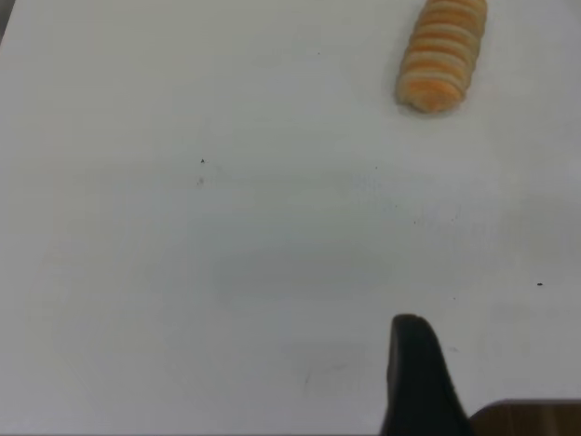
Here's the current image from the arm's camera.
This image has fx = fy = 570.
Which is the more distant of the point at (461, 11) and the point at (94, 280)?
The point at (461, 11)
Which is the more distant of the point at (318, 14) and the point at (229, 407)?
The point at (318, 14)
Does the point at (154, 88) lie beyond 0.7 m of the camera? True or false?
False
